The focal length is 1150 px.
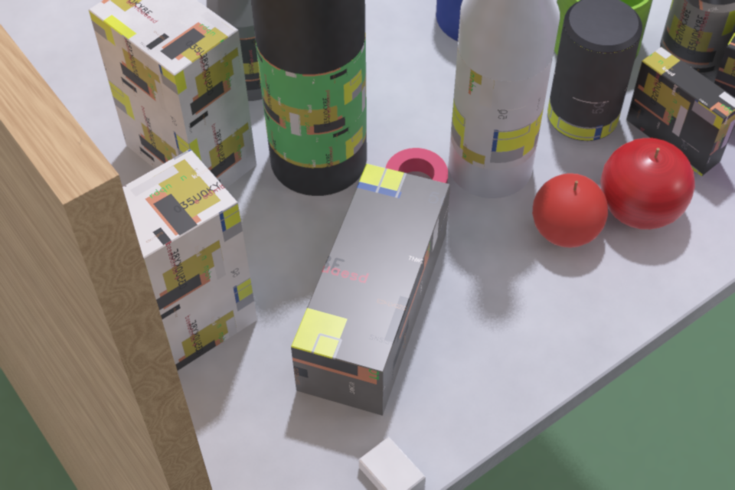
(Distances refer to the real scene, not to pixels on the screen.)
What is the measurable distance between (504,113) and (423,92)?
17.8cm

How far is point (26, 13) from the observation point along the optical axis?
3.766ft

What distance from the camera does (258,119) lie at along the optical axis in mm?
1066

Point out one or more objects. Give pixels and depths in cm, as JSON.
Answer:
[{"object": "block", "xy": [390, 468], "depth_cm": 84.9}, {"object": "box", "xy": [192, 255], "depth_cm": 81.7}]

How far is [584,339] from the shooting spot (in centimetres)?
92.9

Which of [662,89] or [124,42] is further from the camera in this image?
[662,89]

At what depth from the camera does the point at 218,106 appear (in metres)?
0.936

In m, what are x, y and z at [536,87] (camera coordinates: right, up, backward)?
(0.133, 0.124, -0.906)

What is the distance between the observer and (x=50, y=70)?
43.44 inches

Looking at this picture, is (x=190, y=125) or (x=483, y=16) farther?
(x=190, y=125)

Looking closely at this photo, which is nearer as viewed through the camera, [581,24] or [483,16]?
[483,16]

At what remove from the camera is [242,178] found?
40.39 inches

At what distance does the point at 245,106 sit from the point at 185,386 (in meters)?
0.239

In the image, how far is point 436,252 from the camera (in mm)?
953

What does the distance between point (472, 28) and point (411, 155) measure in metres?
0.176

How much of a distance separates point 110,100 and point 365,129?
259mm

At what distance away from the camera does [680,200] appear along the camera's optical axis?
0.944 meters

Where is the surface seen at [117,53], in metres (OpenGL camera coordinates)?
(-0.201, 0.155, -0.923)
